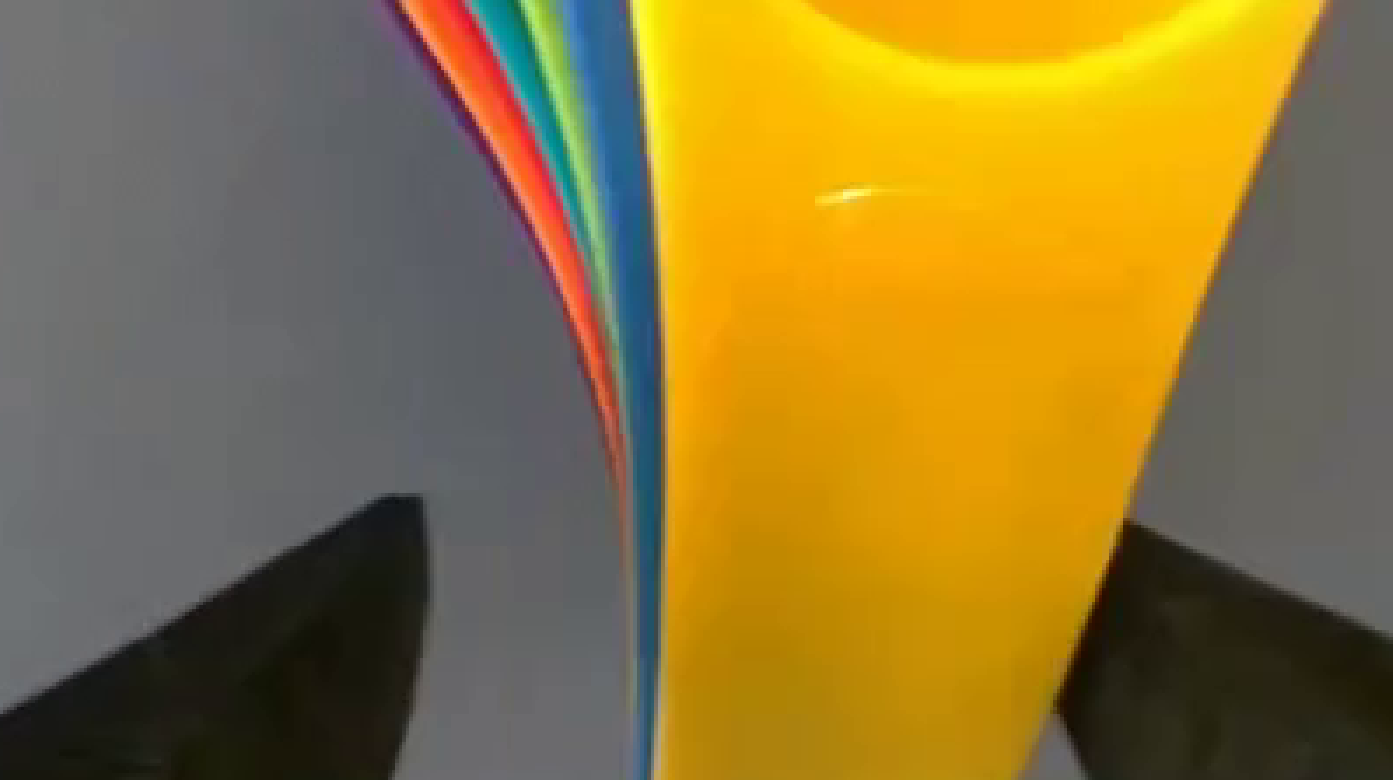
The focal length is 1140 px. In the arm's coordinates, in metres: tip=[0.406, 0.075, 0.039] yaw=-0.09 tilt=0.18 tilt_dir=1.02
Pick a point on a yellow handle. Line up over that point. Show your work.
Yellow handle: pixel (904, 512)
Going straight down, the gripper lands at: (733, 543)
Gap right in the picture ≈ 0.007 m
Gap up in the picture ≈ 0.013 m
Picture right, in the arm's axes = (cos(yaw), sin(yaw)) = (cos(-0.09), sin(-0.09)) = (0.996, -0.090)
Picture up, in the arm's axes = (-sin(yaw), cos(yaw)) = (0.090, 0.996)
Move = gap right × picture right + gap up × picture up = 0.007 × (0.996, -0.090) + 0.013 × (0.090, 0.996) = (0.008, 0.012) m
New position = tip + move = (0.406, 0.075) + (0.008, 0.012) = (0.414, 0.087) m
Length of the move = √(0.008² + 0.012²) = 0.014 m
Lined up before moving (within 0.02 m)? 0.014 < 0.02, so yes
